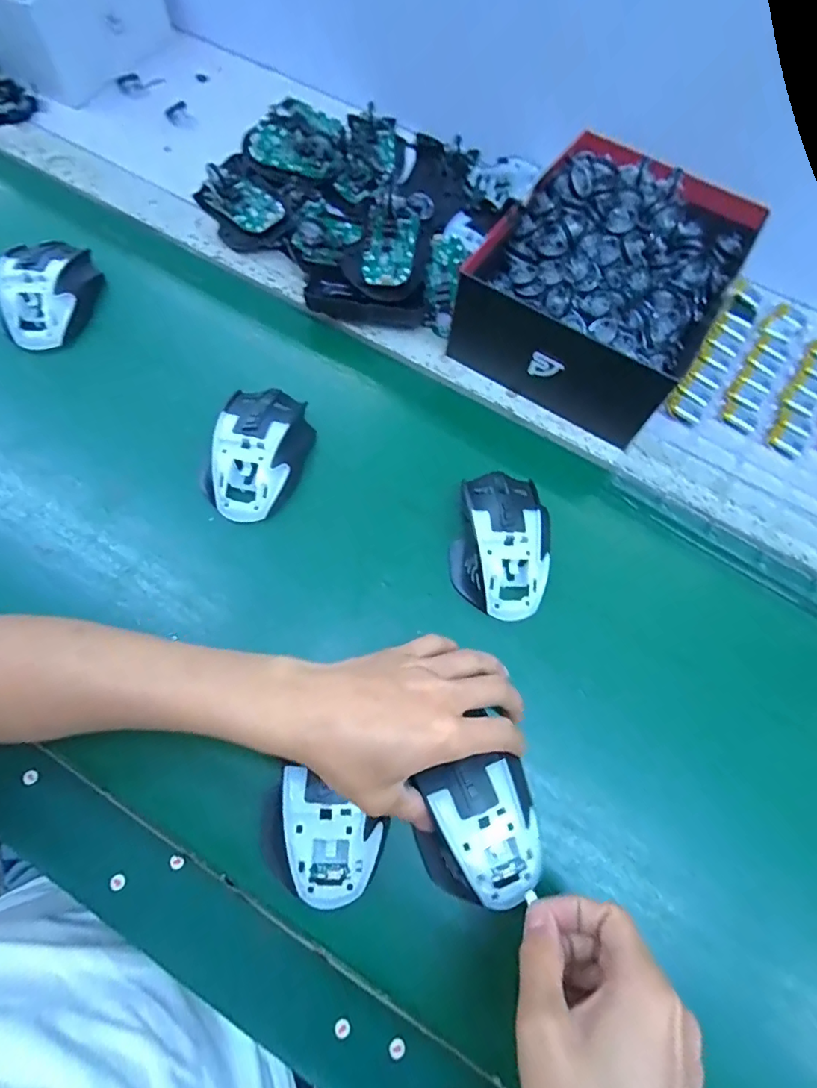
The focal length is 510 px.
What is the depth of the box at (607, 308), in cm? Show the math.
Opposite edges: (674, 166), (544, 410)
Actual size ≈ 25.1 cm
Size in the image = √((674 - 544)² + (410 - 166)²) = 276 px
Depth = focal length · actual size / size in the image = 510 · 25.1 / 276 = 46.4 cm
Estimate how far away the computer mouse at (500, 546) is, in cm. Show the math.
Opposite edges: (499, 471), (499, 621)
Actual size ≈ 11.5 cm
Size in the image = 621 - 471 = 150 px
Depth = focal length · actual size / size in the image = 510 · 11.5 / 150 = 39.1 cm
